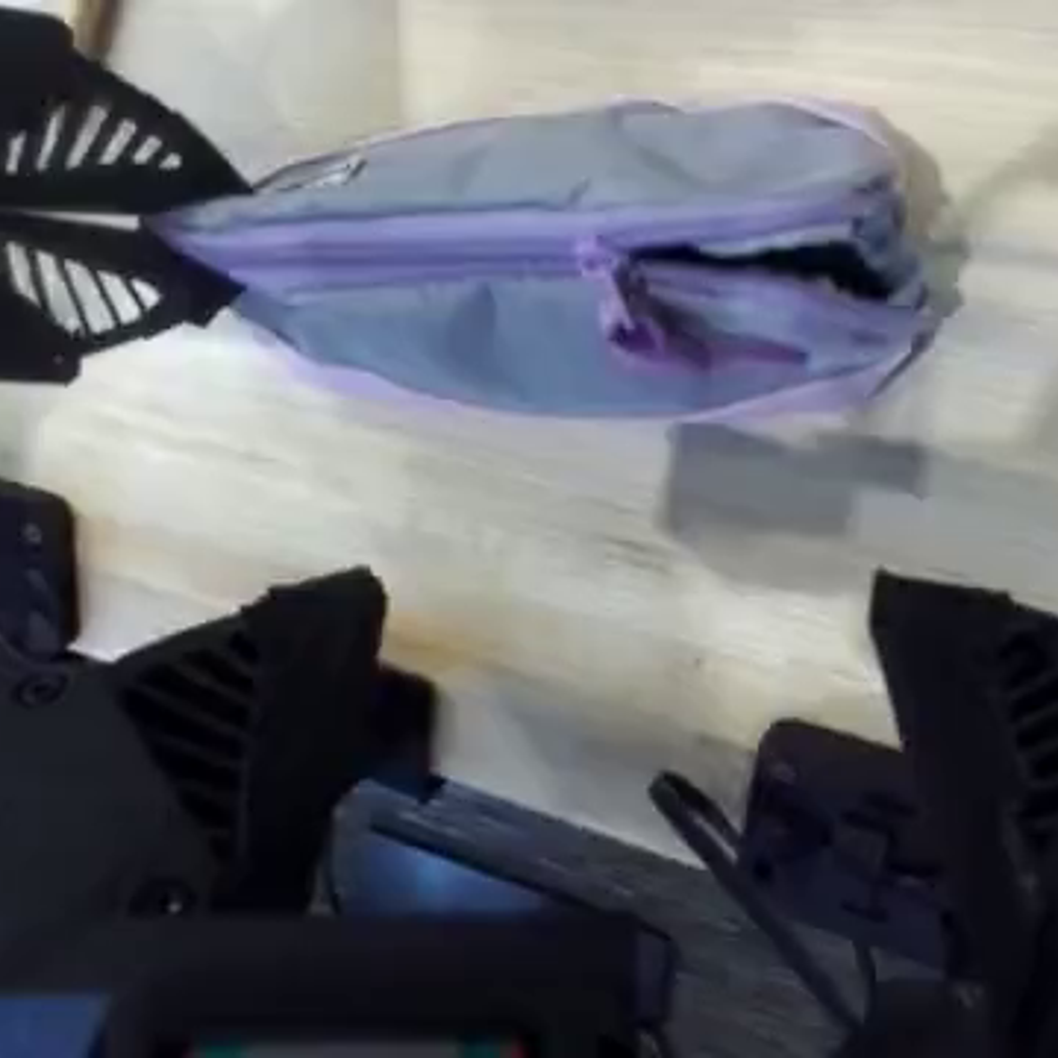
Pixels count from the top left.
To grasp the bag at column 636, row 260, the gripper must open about 73 mm.
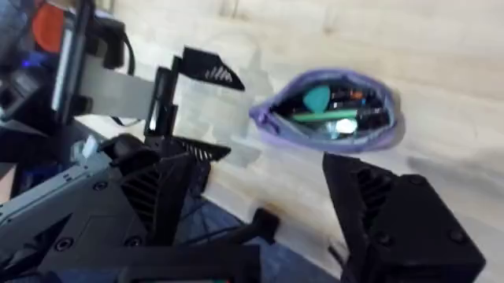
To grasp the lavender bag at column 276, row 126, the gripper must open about 104 mm.
